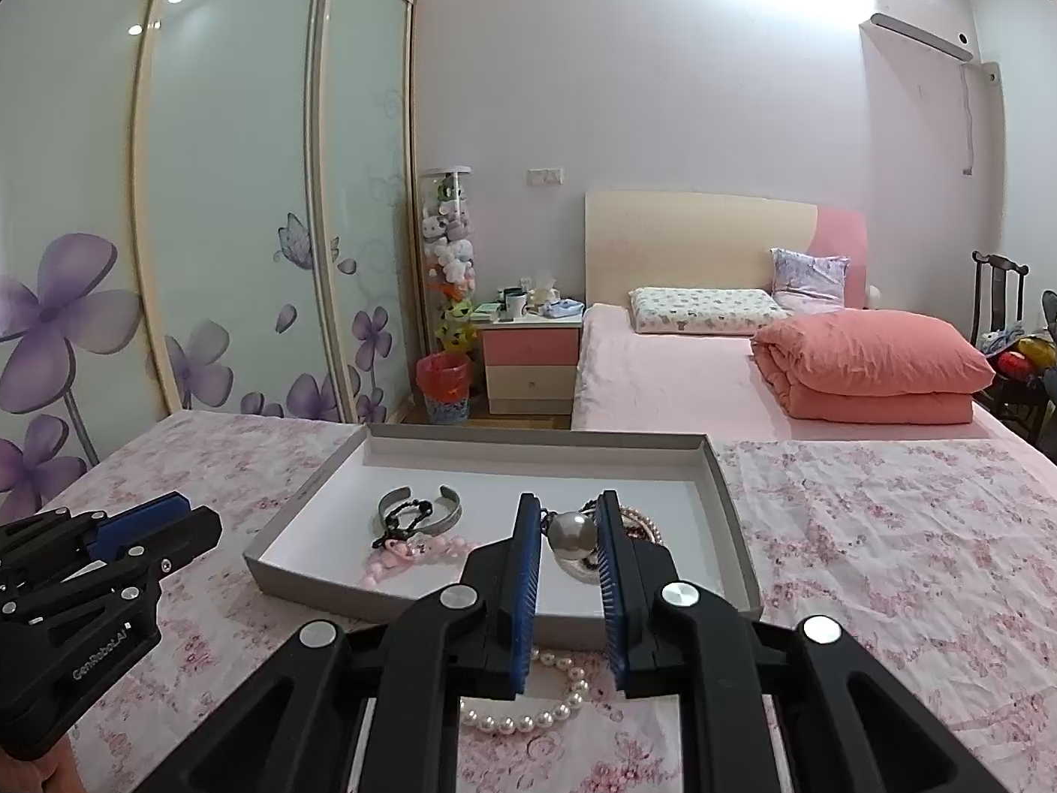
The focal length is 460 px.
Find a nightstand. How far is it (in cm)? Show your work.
Position in the image: (530, 355)
Endpoints: (528, 315), (528, 414)
Size in pixels = 414 - 315 = 99 px
Real size ≈ 46.8 cm
Depth = focal length · real size / size in pixels = 460 · 46.8 / 99 = 217.5 cm
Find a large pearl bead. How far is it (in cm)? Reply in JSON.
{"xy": [571, 535], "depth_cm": 12.2}
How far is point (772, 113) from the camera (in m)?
1.892
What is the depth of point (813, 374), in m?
1.068
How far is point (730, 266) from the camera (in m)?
2.130
